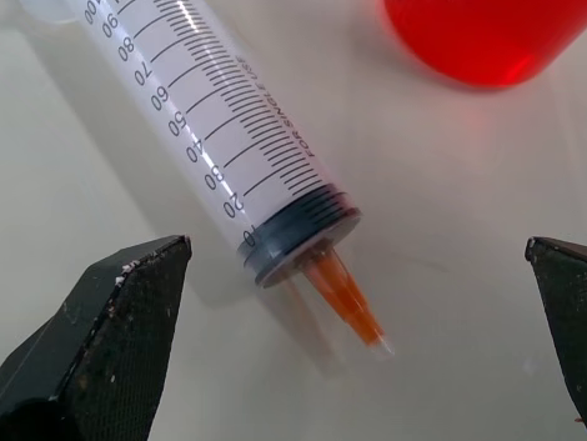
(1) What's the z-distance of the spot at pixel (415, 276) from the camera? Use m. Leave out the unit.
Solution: 0.148
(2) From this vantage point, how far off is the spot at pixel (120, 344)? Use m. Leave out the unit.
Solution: 0.070
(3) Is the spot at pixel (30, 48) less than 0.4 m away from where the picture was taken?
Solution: Yes
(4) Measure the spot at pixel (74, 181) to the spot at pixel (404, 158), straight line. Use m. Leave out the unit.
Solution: 0.107
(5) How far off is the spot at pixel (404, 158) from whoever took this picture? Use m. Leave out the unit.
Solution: 0.172
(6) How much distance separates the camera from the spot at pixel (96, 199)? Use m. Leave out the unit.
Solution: 0.143
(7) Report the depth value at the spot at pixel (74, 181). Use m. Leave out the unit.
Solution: 0.144
